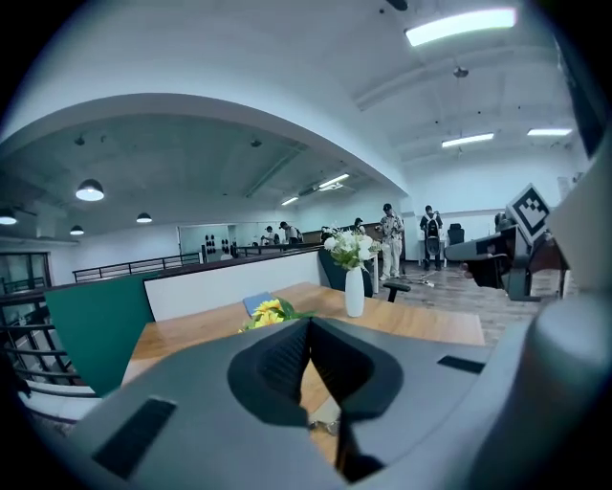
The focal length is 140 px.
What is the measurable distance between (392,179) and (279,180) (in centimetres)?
377.3

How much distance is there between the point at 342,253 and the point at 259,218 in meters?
5.359

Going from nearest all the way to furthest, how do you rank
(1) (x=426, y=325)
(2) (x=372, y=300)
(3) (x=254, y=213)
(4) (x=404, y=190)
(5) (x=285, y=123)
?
(1) (x=426, y=325) → (2) (x=372, y=300) → (5) (x=285, y=123) → (4) (x=404, y=190) → (3) (x=254, y=213)

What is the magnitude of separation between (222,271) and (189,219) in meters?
5.171

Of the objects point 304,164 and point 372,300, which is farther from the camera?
point 304,164

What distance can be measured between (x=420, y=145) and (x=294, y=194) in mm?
4540

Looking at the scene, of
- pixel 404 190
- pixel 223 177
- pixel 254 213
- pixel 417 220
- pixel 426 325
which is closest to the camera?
pixel 426 325

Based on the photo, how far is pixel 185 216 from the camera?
4110mm

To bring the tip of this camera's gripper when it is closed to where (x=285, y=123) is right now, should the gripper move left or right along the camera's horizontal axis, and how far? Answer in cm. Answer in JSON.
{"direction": "left", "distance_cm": 19.7}

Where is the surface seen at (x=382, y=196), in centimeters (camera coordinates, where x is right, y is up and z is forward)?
(257.9, 167.3, 445.6)

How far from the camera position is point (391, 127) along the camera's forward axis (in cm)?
250.0

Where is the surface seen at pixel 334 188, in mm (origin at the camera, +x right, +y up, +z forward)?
(967, 2008, 4774)

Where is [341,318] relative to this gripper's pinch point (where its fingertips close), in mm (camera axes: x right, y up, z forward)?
(134, -238, 423)

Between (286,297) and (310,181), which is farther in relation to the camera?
(310,181)

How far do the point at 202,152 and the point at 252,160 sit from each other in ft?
4.594

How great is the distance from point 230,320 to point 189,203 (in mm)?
5603

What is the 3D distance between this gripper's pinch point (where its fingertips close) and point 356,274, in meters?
0.444

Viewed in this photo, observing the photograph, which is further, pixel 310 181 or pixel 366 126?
pixel 310 181

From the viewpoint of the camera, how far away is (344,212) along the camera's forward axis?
539.7 centimetres

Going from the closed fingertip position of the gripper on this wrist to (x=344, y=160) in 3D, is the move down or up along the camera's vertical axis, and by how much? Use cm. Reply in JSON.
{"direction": "up", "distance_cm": 124.6}

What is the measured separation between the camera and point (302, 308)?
2.115 feet

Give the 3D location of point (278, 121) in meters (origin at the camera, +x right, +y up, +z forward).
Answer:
(-0.243, 1.094, 1.021)

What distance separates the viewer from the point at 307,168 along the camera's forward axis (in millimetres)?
4391

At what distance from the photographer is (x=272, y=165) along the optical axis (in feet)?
13.352

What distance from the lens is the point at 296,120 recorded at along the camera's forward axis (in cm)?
109.8

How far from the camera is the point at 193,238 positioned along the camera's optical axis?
441.2cm

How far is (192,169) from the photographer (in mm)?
3406
